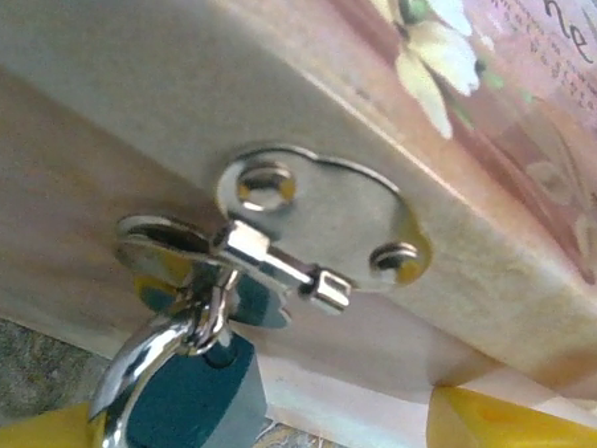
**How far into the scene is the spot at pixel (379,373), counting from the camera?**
0.088 metres.

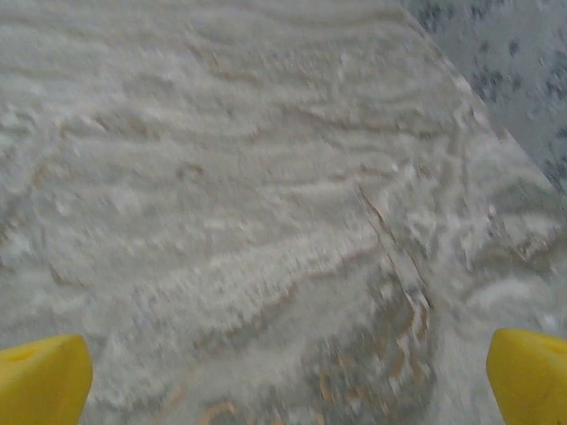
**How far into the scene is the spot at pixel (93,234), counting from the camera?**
0.190 metres.

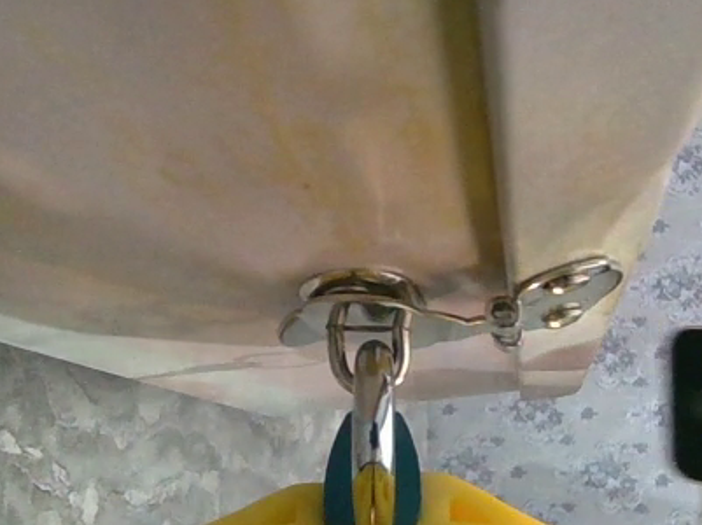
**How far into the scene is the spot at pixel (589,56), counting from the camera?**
0.062 metres.

